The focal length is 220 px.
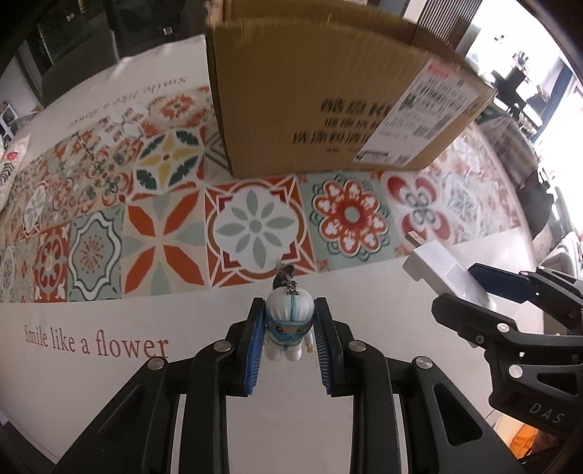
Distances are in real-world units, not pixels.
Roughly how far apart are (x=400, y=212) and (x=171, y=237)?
229mm

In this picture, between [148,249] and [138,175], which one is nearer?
[148,249]

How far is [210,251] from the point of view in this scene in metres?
0.183

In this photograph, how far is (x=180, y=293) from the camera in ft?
0.559

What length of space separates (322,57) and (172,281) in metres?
0.197

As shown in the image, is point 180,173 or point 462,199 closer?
point 180,173

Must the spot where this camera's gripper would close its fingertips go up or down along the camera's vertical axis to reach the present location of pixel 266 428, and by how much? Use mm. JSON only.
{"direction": "down", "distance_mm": 118}

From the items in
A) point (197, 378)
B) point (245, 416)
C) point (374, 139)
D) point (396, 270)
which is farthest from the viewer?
point (396, 270)

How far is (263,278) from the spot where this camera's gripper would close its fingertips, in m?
0.056

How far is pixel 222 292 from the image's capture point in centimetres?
17.5

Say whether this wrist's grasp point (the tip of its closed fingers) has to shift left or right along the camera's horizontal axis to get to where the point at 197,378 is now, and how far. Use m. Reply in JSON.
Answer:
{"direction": "left", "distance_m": 0.030}

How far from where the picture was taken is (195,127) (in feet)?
0.736

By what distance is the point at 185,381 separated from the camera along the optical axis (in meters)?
0.065

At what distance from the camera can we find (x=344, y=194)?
0.700ft

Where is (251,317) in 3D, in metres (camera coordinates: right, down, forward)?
(-0.017, 0.032, 0.101)

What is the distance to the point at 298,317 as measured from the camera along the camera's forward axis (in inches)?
4.06

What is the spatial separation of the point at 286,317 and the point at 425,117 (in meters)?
0.190

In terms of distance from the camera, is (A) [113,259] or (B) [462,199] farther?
(B) [462,199]

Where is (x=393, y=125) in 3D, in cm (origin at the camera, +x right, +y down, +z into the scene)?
(8.8, -10.2, 15.3)

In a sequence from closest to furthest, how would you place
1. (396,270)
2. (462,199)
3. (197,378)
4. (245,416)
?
1. (197,378)
2. (245,416)
3. (396,270)
4. (462,199)

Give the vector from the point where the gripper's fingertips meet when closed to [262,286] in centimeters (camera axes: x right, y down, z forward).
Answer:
(-2.1, -0.4, 4.9)

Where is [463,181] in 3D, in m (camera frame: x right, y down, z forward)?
(0.260, -0.099, 0.248)

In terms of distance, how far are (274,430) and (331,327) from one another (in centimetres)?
13.4

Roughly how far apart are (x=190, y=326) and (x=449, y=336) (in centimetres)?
25.3

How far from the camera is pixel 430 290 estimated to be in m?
0.192

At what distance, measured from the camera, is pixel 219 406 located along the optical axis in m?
0.052

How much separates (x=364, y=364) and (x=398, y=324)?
138 millimetres
